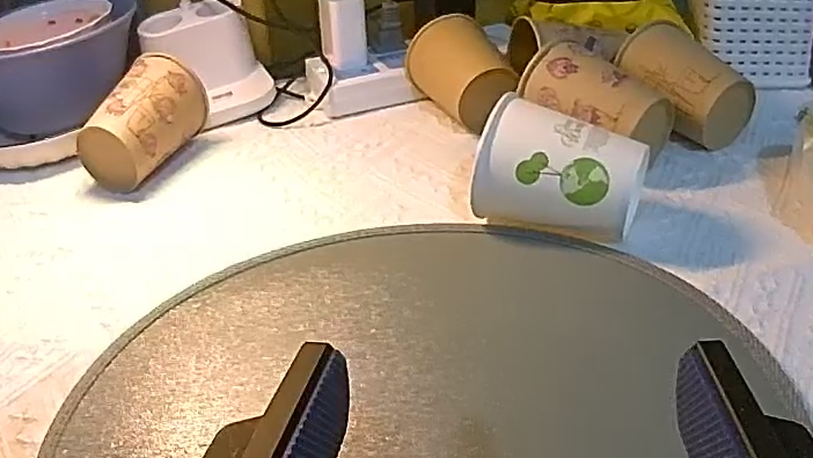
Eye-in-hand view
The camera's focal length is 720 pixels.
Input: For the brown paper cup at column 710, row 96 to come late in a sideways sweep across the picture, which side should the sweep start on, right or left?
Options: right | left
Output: left
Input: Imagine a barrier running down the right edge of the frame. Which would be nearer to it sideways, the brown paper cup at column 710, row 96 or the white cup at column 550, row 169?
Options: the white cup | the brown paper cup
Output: the brown paper cup
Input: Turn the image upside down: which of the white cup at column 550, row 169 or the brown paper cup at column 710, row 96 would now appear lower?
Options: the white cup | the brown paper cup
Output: the brown paper cup
